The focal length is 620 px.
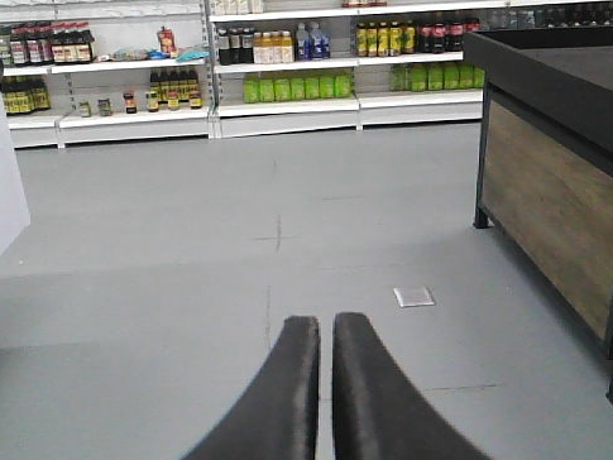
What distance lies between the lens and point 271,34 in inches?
149.53

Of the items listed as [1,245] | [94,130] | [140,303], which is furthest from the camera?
[94,130]

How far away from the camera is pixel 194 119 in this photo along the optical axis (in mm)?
3872

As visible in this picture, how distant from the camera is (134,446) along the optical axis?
1.48 m

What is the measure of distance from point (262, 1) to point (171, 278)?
6.973 ft

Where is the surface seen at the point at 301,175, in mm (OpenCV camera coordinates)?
(-27, -282, 3201)

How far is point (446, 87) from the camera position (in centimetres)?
409.5

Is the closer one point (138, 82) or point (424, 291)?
point (424, 291)

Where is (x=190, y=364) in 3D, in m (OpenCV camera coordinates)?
(-0.320, 0.371, 1.755)

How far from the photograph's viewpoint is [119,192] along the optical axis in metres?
3.10

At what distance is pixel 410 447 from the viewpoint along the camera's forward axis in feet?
0.25

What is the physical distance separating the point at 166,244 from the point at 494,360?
53.45 inches

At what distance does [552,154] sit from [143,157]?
2511 mm

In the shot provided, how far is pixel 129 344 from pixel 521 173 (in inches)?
51.23

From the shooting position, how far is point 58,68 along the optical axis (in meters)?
3.75

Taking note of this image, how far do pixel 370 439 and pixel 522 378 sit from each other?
1.67m

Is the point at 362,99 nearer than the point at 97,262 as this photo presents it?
No

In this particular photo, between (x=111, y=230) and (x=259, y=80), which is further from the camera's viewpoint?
(x=259, y=80)

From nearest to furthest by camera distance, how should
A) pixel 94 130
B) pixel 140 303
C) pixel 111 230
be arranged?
pixel 140 303 < pixel 111 230 < pixel 94 130

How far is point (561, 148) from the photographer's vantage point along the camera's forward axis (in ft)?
5.40

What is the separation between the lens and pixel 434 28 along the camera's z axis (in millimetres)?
3847

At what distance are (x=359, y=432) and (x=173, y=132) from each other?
3972 millimetres

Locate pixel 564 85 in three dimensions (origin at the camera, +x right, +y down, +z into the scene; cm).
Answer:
(61.9, -34.9, 148.8)
